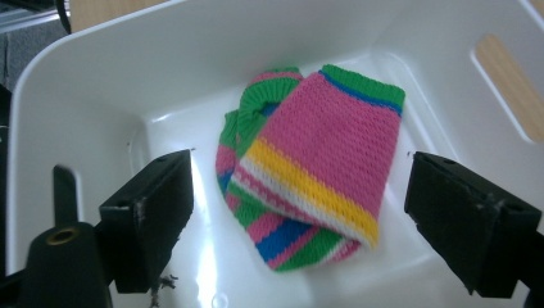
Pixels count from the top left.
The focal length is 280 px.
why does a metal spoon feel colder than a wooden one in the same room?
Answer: metal conducts heat away from your hand faster than wood does, so it feels colder.
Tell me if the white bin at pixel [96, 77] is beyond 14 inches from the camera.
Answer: nope
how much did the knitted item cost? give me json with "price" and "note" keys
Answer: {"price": null, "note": "can't tell the price from a photo"}
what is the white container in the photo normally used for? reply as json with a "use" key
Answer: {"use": "holding or storing things"}
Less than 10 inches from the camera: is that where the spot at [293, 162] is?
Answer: yep
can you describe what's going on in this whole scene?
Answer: a colorful striped knitted item in pink, green, blue, yellow and white is lying folded in a white plastic bin. black gripper fingers reach in from the left and right sides. bits of a light wood-like surface show around the bin and through a slot in its side.
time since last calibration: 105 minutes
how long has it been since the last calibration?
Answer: it's been 105 minutes since the last calibration.
